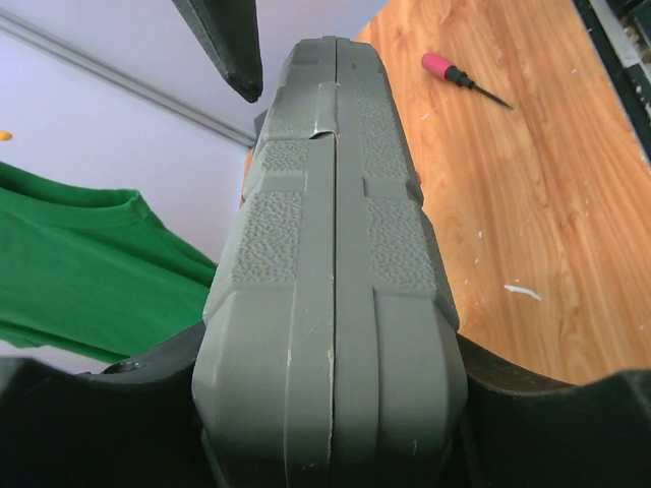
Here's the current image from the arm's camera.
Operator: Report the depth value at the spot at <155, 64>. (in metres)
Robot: about 0.834 metres
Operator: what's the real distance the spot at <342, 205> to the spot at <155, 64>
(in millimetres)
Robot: about 922 millimetres
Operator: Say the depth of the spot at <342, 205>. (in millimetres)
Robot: about 83 millimetres
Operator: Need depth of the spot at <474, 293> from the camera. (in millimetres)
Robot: about 363 millimetres
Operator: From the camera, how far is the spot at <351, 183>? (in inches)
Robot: about 3.5 inches
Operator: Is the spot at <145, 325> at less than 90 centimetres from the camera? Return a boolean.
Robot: true
